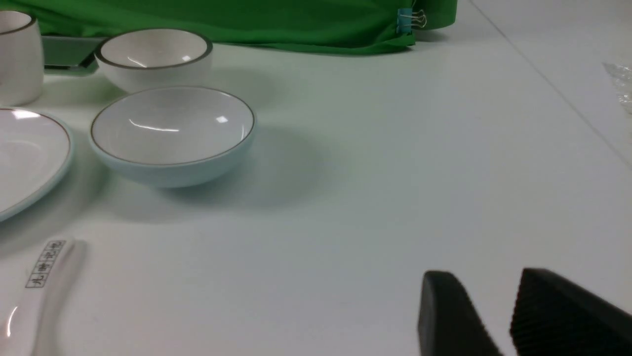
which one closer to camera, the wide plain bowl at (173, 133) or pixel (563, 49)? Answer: wide plain bowl at (173, 133)
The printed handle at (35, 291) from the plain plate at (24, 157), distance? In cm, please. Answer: 15.5
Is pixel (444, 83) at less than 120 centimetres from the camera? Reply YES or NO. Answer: YES
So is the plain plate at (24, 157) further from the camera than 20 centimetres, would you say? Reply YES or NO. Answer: YES
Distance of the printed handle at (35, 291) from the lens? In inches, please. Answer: 10.6
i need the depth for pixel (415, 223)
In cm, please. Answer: 34.3
